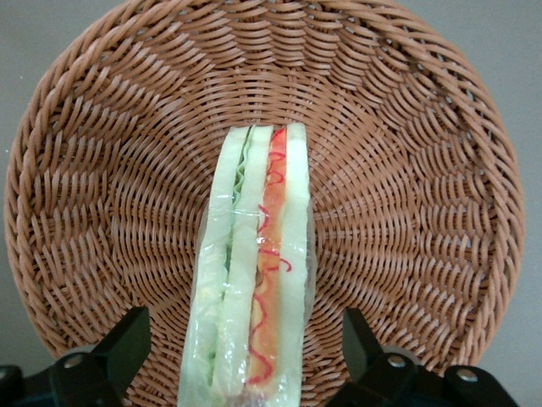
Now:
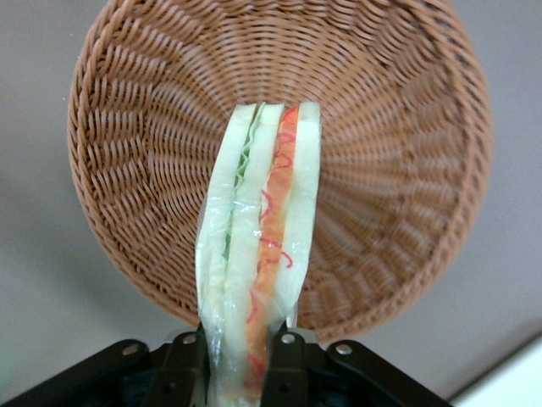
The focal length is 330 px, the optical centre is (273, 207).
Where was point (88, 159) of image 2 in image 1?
[31, 233]
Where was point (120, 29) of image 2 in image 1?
[83, 78]
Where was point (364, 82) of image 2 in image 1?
[371, 148]
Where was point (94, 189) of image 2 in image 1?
[37, 269]
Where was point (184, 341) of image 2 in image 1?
on the gripper
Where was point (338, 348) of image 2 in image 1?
on the gripper
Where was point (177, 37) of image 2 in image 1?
[154, 89]
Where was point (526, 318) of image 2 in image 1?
out of view
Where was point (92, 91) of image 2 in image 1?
[42, 151]
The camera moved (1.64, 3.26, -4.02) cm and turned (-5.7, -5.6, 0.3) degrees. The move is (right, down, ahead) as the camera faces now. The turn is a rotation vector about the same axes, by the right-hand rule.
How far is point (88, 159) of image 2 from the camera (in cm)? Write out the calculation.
In image 1: (31, 233)
Lens distortion: small
Corrected for the turn = (31, 233) rotated by (5.7, 5.6, -0.3) degrees = (78, 201)
Disparity in y = 201 - 159 = 42 px
Pixels from centre = 201 - 207 = -6 px
Depth = (focal length * move down - pixels from centre * move ahead) / disparity = (330 * 3.26 - (-6) * (-4.02)) / 42 = (1075.8 - 24.12) / 42 = 1051.68 / 42 = 25.0 cm
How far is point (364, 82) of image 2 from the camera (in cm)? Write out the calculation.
In image 1: (371, 148)
Lens distortion: small
Corrected for the turn = (371, 148) rotated by (5.7, 5.6, -0.3) degrees = (410, 110)
Disparity in x = 410 - 364 = 46 px
Pixels from centre = 410 - 273 = 137 px
Depth = (focal length * move right - pixels from centre * move ahead) / disparity = (330 * 1.64 - 137 * (-4.02)) / 46 = (541.2 - (-550.74)) / 46 = 1091.94 / 46 = 23.7 cm
